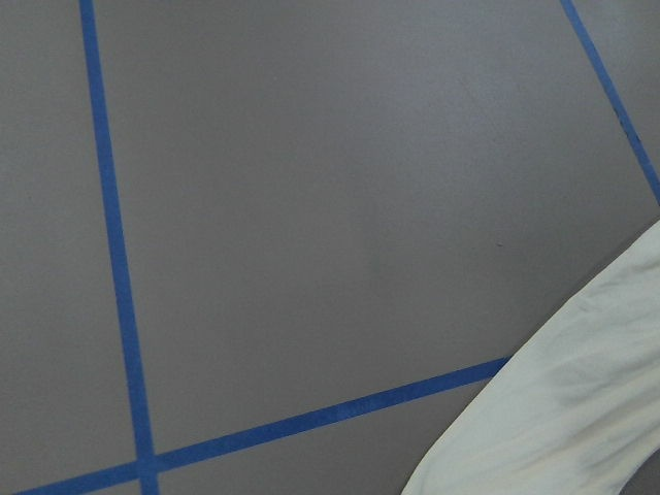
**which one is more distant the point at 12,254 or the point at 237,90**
The point at 237,90

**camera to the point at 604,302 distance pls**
13.3 in

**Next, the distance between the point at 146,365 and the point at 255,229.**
4.4 in

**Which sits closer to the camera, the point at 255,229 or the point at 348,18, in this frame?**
The point at 255,229

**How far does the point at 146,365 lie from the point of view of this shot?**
11.7 in

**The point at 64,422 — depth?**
11.1 in

